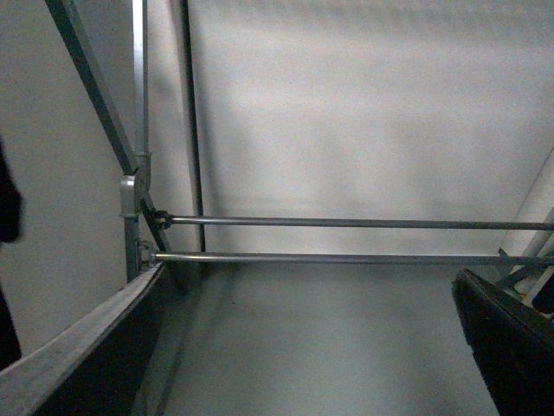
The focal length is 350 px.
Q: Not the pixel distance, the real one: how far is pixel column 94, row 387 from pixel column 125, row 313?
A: 0.6 inches
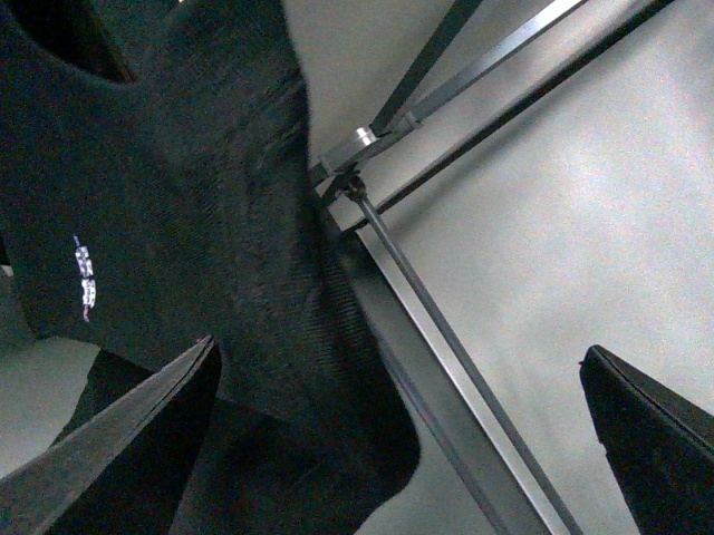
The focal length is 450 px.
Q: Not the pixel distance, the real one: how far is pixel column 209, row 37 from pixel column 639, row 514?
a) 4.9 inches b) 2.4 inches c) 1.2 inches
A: a
